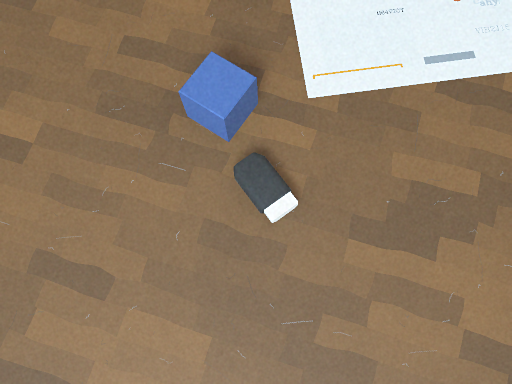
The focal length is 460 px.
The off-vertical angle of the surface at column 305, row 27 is 90 degrees.
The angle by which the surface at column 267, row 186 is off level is 0 degrees.
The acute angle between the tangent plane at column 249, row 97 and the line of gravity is 0 degrees.
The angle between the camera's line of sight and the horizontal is 72 degrees.
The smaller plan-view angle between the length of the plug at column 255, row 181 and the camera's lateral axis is 54 degrees.
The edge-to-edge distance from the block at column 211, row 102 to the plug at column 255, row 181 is 2 centimetres.
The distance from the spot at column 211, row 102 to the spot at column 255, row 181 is 5 centimetres.
